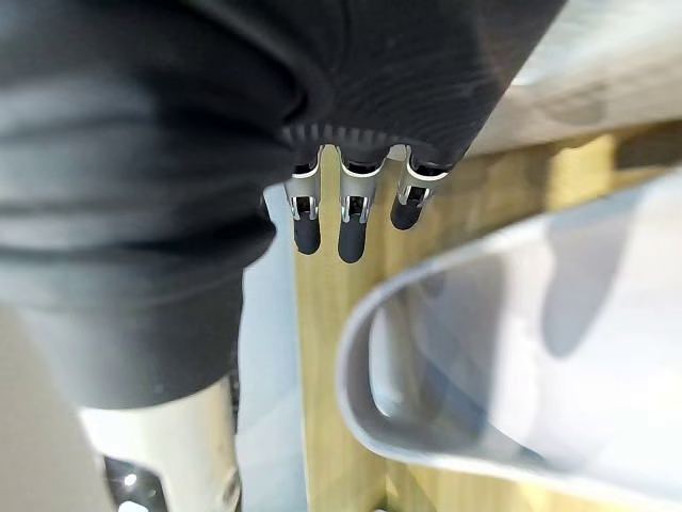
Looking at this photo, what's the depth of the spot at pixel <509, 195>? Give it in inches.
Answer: 6.3 inches.
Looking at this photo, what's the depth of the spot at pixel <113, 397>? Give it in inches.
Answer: 2.0 inches.
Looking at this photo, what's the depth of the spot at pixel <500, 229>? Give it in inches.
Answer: 6.5 inches.
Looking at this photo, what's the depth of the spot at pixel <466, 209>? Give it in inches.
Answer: 7.3 inches.
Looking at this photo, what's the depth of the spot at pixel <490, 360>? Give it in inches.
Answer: 6.8 inches.
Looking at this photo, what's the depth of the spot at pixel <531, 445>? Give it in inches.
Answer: 5.7 inches.
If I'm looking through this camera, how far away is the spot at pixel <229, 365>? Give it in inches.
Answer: 2.4 inches.
